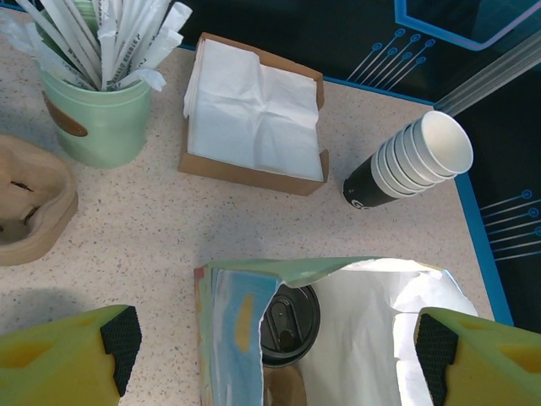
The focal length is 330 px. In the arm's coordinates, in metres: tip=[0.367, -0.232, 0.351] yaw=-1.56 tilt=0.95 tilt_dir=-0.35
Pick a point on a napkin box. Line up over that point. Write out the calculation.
Napkin box: at (254, 114)
Spot straight below the gripper: (147, 333)
Error right in the picture ≈ 0.102 m
Error up in the picture ≈ 0.301 m
Picture right, in the arm's axes = (cos(yaw), sin(yaw)) = (cos(-1.56), sin(-1.56)) = (0.011, -1.000)
Picture up, in the arm's axes = (-sin(yaw), cos(yaw)) = (1.000, 0.011)
Move = error right × picture right + error up × picture up = 0.102 × (0.011, -1.000) + 0.301 × (1.000, 0.011) = (0.302, -0.099) m
New position = tip + move = (0.367, -0.232) + (0.302, -0.099) = (0.669, -0.331) m
Distance to move = √(0.302² + (-0.099)²) = 0.318 m
Lined up already (within 0.02 m)? 0.318 ≥ 0.02, so no
